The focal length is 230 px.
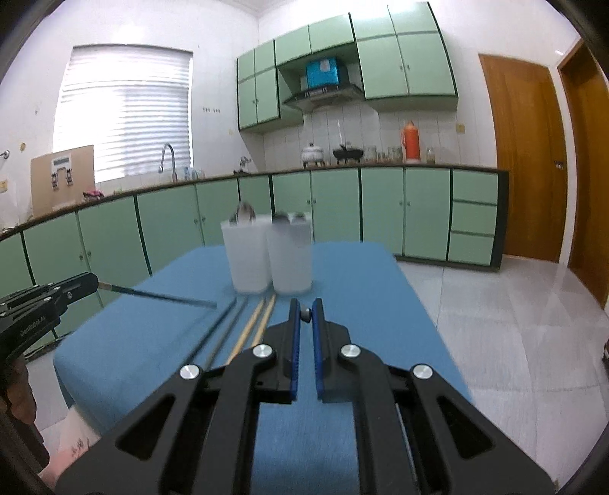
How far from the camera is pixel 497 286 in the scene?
1.204 m

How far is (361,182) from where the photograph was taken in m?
1.791

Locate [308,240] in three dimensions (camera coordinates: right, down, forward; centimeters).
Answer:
(0.3, -1.5, 37.4)

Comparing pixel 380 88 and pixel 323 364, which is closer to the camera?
pixel 323 364

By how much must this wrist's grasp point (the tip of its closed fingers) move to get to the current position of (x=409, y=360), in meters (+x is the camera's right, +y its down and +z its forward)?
(0.111, 0.084, 0.086)

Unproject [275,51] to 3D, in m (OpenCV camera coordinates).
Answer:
(-0.337, -2.152, 1.852)

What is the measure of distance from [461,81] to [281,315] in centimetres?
249.3

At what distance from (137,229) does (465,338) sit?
197.8 centimetres

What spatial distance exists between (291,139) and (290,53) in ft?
3.551

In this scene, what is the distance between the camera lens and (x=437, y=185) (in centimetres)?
146.0

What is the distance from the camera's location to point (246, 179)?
2.027 meters

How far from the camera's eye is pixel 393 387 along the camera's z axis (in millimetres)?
66

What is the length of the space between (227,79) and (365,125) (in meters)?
1.733

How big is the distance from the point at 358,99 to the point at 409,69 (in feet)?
2.335

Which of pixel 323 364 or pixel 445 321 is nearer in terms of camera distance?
pixel 323 364

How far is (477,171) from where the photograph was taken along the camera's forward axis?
1.257 m

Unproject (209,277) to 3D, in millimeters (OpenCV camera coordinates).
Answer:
(-206, 60, 469)

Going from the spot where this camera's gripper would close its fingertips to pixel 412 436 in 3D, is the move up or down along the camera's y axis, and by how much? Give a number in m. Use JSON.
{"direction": "down", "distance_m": 0.022}

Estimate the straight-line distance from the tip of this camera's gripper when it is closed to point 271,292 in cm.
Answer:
27.9

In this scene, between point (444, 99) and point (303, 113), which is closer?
point (444, 99)

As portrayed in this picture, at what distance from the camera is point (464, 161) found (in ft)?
5.508

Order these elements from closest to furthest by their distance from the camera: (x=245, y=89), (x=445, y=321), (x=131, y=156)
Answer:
(x=445, y=321)
(x=131, y=156)
(x=245, y=89)

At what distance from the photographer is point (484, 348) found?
0.755m

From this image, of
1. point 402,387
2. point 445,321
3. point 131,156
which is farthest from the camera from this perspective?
point 131,156

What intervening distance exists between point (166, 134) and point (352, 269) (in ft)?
7.299

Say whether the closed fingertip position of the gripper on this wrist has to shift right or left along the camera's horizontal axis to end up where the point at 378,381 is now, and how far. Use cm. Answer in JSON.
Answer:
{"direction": "right", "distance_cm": 2.1}

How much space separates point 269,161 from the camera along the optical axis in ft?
9.442
